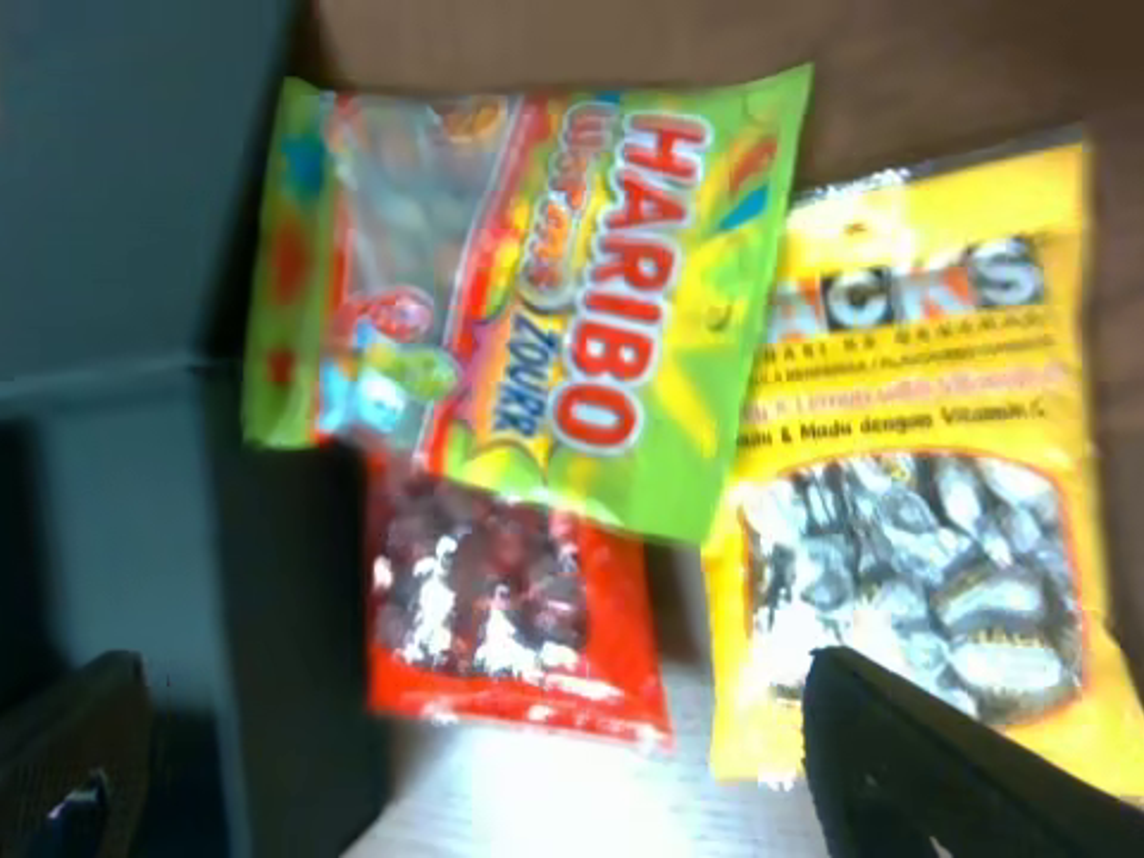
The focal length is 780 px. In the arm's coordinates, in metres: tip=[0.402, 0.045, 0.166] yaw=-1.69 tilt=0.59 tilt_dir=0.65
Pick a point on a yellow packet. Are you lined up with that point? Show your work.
Yellow packet: pixel (904, 546)
Where the gripper would land: (670, 542)
Gap right in the image ≈ 0.059 m
Gap up in the image ≈ 0.000 m
Image right, in the arm's axes = (cos(yaw), sin(yaw)) = (cos(-1.69), sin(-1.69)) = (-0.119, -0.993)
Image up, in the arm's axes = (-sin(yaw), cos(yaw)) = (0.993, -0.119)
Move = gap right × image right + gap up × image up = 0.059 × (-0.119, -0.993) + 0.000 × (0.993, -0.119) = (-0.007, -0.059) m
Goal = tip + move = (0.402, 0.045) + (-0.007, -0.059) = (0.395, -0.014) m
Length of the move = √((-0.007)² + (-0.059)²) = 0.059 m
Lined up (within 0.02 m)? 0.059 ≥ 0.02, so no
